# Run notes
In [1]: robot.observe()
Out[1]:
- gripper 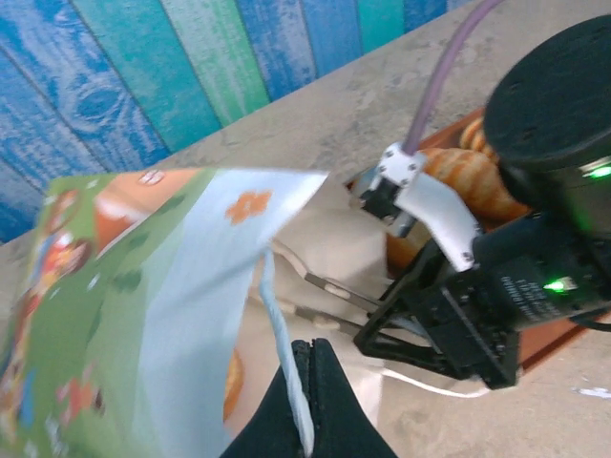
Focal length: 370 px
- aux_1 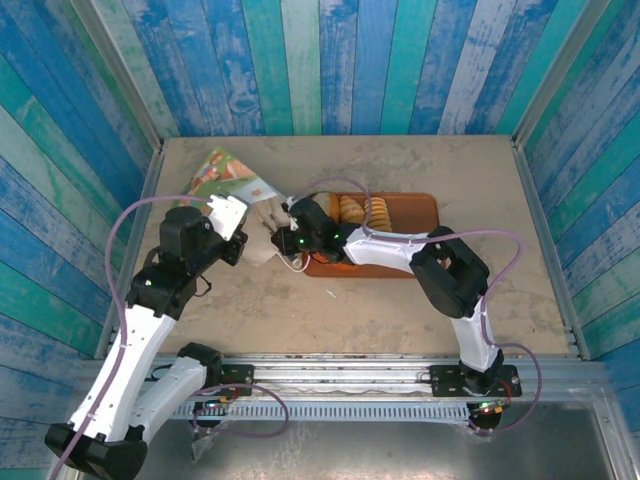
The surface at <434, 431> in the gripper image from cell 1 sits 0.30 m from the camera.
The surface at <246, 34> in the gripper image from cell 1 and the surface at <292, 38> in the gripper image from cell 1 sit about 0.08 m from each other.
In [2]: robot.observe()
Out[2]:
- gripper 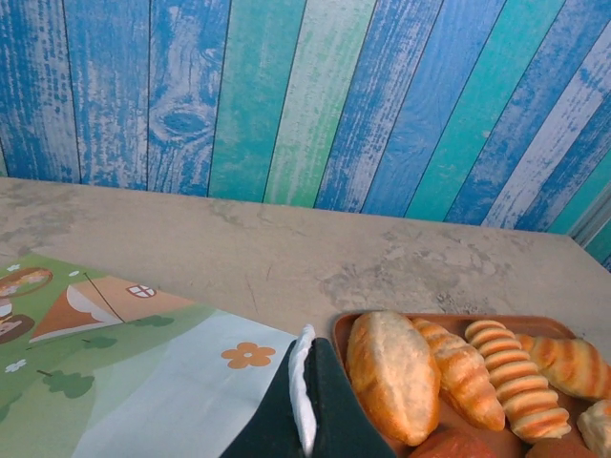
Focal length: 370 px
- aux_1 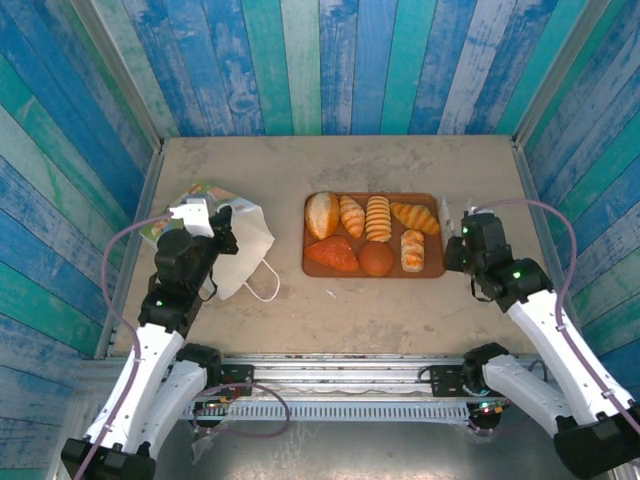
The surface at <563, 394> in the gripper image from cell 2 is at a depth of 0.46 m.
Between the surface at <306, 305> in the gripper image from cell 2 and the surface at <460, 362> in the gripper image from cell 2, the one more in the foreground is the surface at <460, 362> in the gripper image from cell 2.
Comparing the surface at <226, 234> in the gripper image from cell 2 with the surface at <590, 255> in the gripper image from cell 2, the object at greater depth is the surface at <590, 255> in the gripper image from cell 2.
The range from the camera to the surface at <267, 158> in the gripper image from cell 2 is 0.61 m.
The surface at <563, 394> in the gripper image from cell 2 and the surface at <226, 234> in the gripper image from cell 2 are 0.49 m apart.
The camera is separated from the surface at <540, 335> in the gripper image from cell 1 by 0.32 m.
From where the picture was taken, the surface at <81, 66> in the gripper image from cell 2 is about 0.48 m away.
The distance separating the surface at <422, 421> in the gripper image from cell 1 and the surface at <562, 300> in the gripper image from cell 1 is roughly 0.19 m.
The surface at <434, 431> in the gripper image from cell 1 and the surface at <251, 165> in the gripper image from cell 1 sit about 0.39 m from each other.
